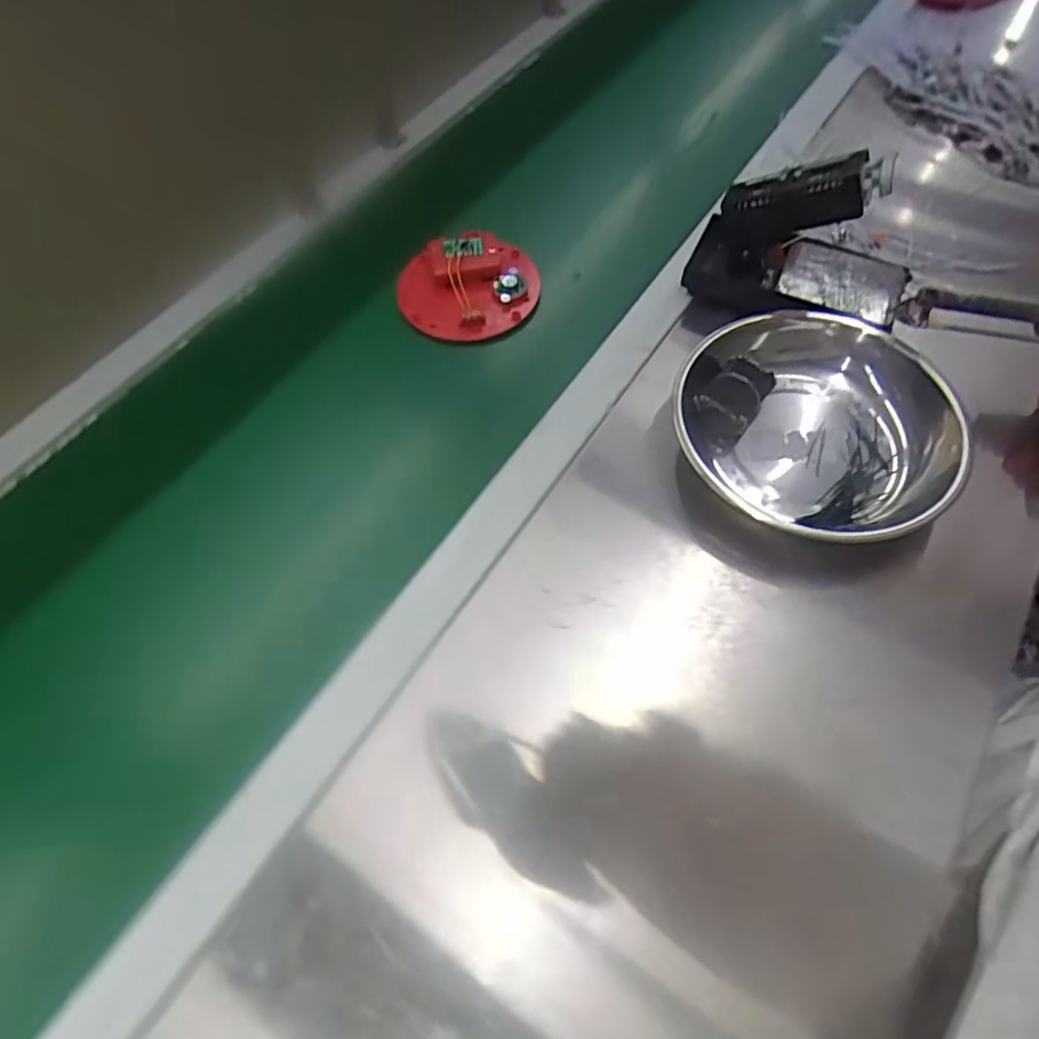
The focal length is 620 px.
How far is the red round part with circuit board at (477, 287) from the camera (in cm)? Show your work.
Edges: (395, 287), (541, 287)
Real size ≈ 13.0 cm
Size in pixels = 541 − 395 = 146 px
Distance from the camera = focal length × real size / size in pixels = 620 × 13.0 / 146 = 55.2 cm
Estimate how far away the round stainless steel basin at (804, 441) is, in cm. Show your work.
Edges: (672, 422), (968, 422)
Real size ≈ 21.0 cm
Size in pixels = 968 − 672 = 296 px
Distance from the camera = focal length × real size / size in pixels = 620 × 21.0 / 296 = 44.0 cm
